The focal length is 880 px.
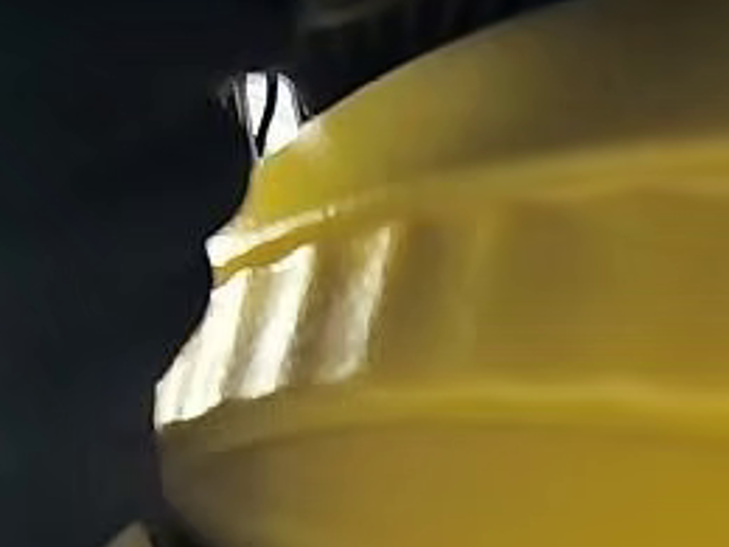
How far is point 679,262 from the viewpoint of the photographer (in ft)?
0.20

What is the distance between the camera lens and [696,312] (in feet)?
0.19

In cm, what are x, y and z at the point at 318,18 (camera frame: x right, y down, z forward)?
(-0.3, -1.8, 7.0)

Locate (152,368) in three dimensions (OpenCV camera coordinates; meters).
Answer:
(-0.016, 0.007, 0.068)

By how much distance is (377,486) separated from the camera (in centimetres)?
8.0

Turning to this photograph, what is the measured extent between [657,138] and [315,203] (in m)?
0.03

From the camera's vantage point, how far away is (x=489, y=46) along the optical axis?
0.08m

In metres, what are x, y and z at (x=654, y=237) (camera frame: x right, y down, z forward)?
(0.020, -0.003, 0.063)

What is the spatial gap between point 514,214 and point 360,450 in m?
0.02

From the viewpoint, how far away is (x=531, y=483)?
2.84 inches

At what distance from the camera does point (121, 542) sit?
77 millimetres

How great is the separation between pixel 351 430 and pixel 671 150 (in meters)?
0.03

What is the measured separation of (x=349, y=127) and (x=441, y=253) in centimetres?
1.6

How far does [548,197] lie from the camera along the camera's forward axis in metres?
0.07

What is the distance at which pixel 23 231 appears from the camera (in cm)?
5.5

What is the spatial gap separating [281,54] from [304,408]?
0.092 ft

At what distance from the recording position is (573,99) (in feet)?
0.23

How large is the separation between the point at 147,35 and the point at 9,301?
1.8 centimetres
